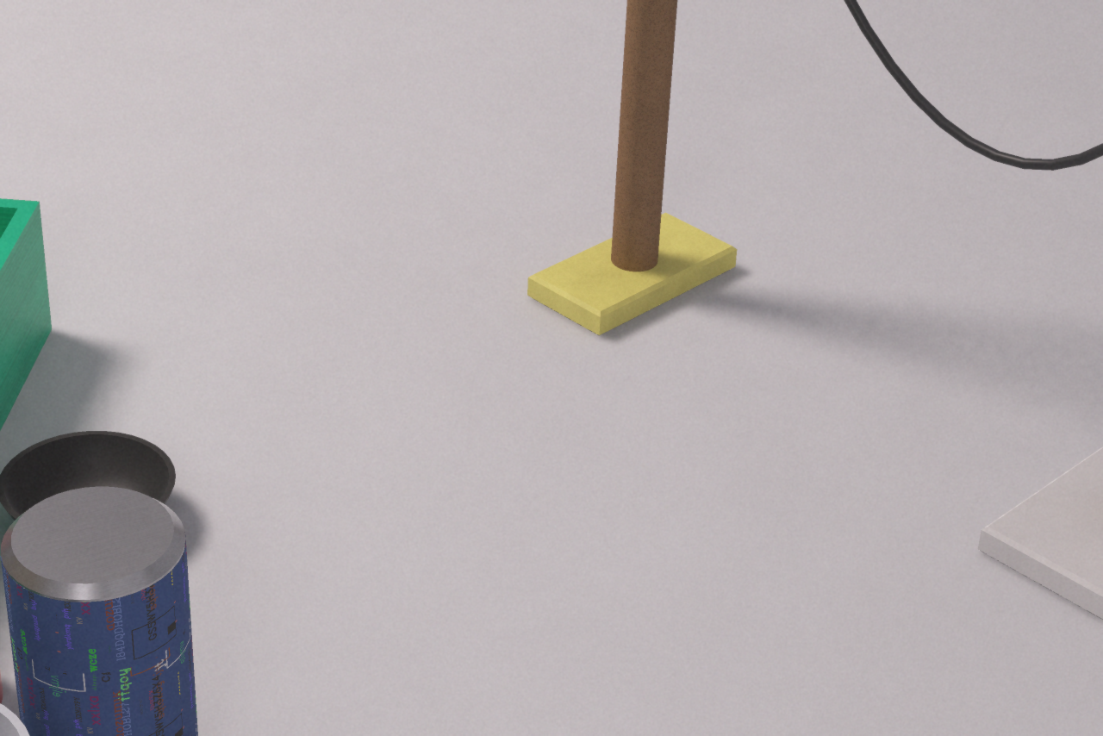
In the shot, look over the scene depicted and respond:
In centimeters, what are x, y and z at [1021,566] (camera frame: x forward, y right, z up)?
(100.0, 21.2, -8.9)

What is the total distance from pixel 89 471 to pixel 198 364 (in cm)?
11.4

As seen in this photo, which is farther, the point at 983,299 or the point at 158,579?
the point at 983,299

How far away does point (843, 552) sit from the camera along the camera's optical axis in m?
1.013

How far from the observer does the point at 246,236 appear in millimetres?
1233

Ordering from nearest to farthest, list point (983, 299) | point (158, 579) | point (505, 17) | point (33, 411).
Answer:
point (158, 579) < point (33, 411) < point (983, 299) < point (505, 17)

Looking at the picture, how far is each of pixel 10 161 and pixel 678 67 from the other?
42.9cm

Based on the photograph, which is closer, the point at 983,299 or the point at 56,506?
the point at 56,506

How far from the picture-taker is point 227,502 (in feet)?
3.365

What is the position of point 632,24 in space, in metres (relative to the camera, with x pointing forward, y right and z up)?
(1.114, 0.041, 0.172)

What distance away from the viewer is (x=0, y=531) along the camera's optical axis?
100.1 cm

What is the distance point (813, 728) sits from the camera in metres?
0.912

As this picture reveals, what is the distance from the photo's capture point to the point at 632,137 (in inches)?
45.11

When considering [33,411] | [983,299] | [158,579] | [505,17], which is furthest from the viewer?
[505,17]

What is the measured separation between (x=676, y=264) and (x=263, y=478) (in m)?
0.276

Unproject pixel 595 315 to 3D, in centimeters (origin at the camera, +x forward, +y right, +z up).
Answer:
(115.4, 2.3, 2.7)

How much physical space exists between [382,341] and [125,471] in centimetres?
17.5

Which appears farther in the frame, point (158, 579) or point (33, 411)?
point (33, 411)

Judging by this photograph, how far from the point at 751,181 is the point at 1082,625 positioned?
0.419 m

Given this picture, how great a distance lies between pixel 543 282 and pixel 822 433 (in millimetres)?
179

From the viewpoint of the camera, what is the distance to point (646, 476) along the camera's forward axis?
105.7 centimetres

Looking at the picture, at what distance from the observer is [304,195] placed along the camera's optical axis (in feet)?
4.184

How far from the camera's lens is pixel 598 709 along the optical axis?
0.917m
